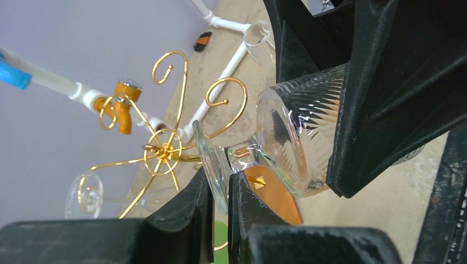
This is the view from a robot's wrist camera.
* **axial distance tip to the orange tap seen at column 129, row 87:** 0.219 m.
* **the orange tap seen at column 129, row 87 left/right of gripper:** Left.
